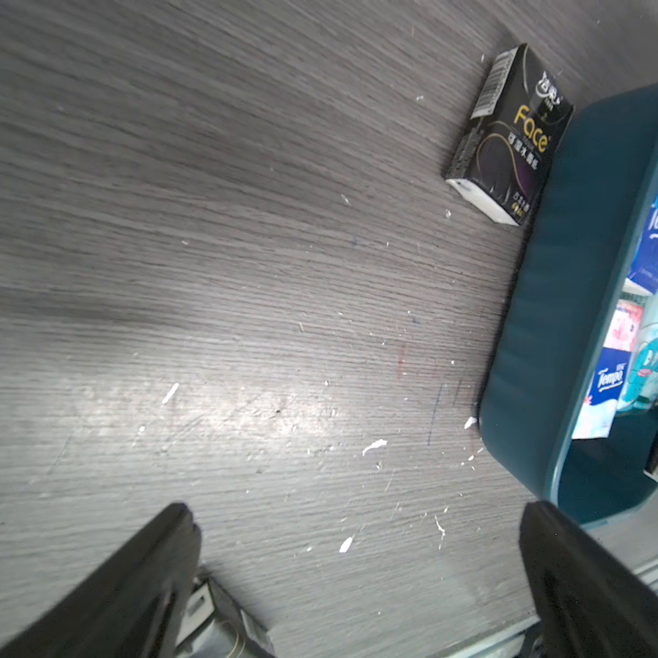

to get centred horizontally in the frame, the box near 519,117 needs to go left.
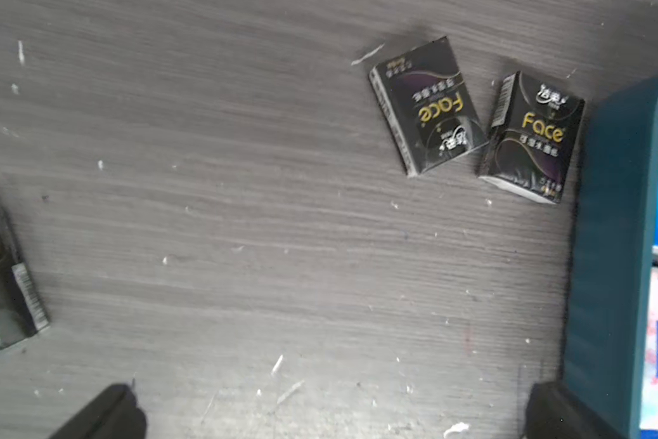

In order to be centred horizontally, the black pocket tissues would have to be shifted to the left.
